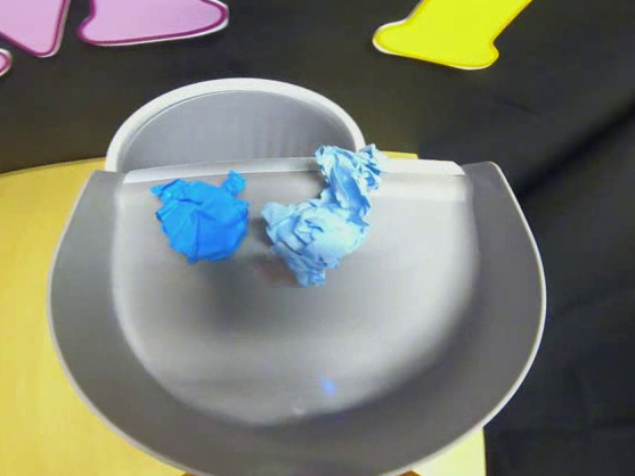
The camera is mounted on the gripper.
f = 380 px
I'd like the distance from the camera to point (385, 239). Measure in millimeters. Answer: 176 millimeters
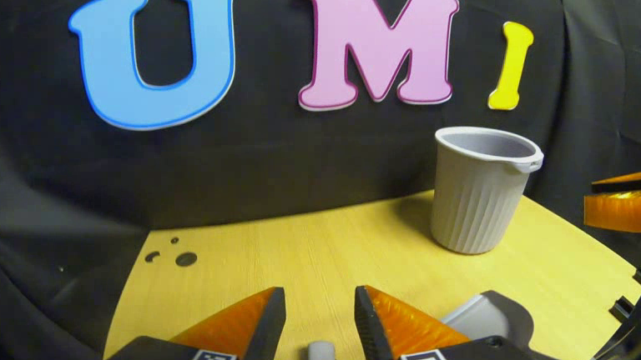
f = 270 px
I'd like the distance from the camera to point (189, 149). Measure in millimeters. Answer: 461 millimeters
